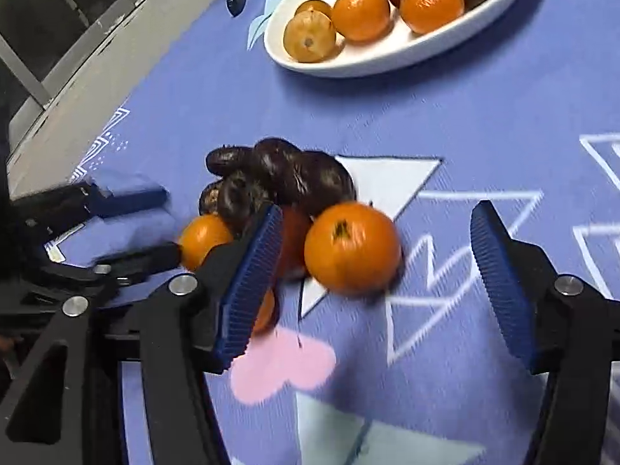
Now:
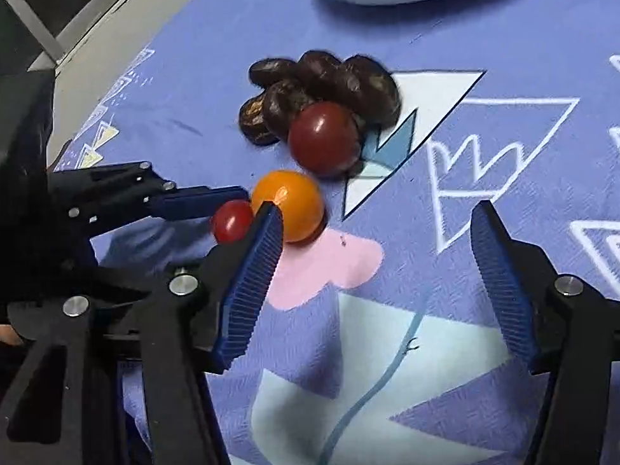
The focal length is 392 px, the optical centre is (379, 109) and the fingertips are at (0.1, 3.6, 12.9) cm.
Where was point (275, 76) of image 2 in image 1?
[230, 167]
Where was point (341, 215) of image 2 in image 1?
[298, 316]
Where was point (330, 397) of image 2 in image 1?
out of view
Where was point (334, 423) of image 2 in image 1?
out of view
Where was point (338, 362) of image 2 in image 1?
[297, 458]
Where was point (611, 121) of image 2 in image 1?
[575, 218]
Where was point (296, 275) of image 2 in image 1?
[257, 370]
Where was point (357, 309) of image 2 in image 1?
[313, 410]
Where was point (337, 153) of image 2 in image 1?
[292, 253]
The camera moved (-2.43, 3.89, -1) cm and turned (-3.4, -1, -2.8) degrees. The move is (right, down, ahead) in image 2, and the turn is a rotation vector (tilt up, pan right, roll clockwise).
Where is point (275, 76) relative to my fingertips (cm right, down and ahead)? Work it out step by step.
Same point in image 1: (230, 167)
Lens distortion: small
Corrected for the turn = (230, 167) rotated by (3.4, 1, 2.8) degrees = (237, 136)
Disparity in y = 136 - 76 = 60 px
Pixels from centre = 136 - 109 = 27 px
Depth = (focal length · move down - pixels from centre · move ahead) / disparity = (392 · 3.89 - 27 · (-1)) / 60 = (1524.88 - (-27)) / 60 = 1551.88 / 60 = 25.9 cm
Right of the camera ≈ -7.0 cm
Down from the camera ≈ -2.3 cm
From the fingertips = (right, down, depth) - fingertips = (-7.0, -2.3, 25.9) - (0.1, 3.6, 12.9) = (-7.1, -5.9, 13.0) cm
Between the fingers? no
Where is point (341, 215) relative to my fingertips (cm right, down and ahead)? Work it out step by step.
Same point in image 1: (298, 316)
Lens distortion: too large to triangulate
Estimated depth ≈ 19.4 cm
Right of the camera ≈ -1.9 cm
Down from the camera ≈ 5.4 cm
From the fingertips = (right, down, depth) - fingertips = (-1.9, 5.4, 19.4) - (0.1, 3.6, 12.9) = (-2.0, 1.8, 6.5) cm
Between the fingers? no
